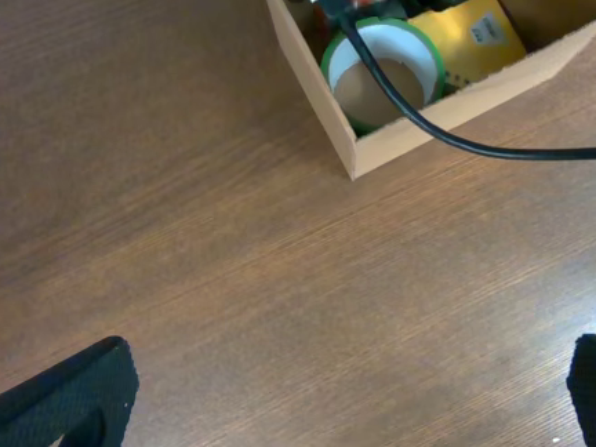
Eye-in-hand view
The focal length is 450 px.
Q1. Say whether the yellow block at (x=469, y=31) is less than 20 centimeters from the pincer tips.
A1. No.

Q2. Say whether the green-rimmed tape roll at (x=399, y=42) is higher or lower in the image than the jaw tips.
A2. Higher.

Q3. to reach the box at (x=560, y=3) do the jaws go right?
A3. Yes.

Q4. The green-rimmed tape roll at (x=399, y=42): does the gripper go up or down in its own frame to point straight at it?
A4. Up.

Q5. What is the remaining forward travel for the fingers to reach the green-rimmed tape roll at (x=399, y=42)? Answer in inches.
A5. ~11.5 inches.

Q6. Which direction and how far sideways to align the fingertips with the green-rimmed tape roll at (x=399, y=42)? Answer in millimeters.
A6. Right: 32 millimeters.

